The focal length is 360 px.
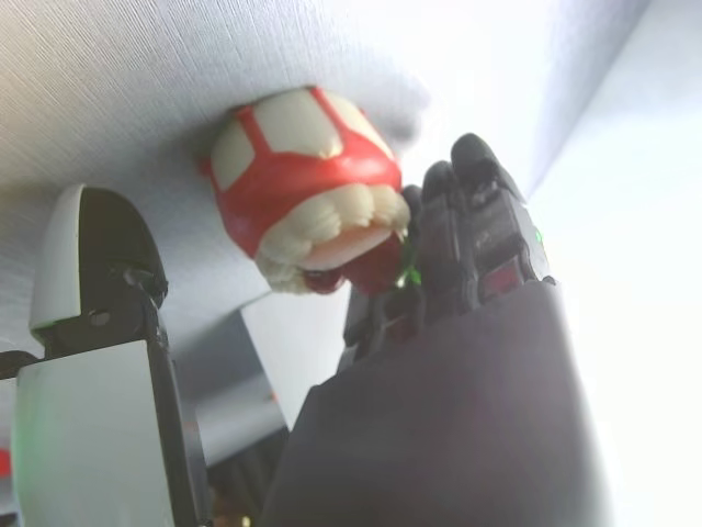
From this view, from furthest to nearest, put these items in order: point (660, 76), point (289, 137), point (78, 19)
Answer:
point (660, 76) → point (289, 137) → point (78, 19)

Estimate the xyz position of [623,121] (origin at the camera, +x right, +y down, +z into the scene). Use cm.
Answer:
(14.3, -9.1, 20.6)

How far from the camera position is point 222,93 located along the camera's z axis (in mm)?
106

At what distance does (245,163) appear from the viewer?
105 millimetres

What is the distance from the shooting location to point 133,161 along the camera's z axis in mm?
110

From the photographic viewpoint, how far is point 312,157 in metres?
0.102

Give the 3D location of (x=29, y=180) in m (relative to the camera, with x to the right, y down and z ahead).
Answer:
(-0.097, -0.028, 0.098)

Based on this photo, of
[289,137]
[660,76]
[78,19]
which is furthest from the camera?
[660,76]

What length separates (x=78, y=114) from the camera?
9.1 centimetres

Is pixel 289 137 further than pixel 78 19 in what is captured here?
Yes

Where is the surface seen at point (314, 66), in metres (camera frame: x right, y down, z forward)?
(-0.019, -0.067, 0.114)

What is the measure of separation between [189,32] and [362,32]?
51 mm

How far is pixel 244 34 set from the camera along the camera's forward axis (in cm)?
9.6

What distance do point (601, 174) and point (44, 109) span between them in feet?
0.891

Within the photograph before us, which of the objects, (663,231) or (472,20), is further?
(663,231)

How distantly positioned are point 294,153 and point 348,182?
17mm

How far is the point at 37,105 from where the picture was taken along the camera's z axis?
0.278 feet

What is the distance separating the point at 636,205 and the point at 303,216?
0.210 metres

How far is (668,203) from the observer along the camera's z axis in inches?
7.58

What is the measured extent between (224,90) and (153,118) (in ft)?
0.071

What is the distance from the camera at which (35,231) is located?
112mm

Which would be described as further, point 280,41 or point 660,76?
point 660,76
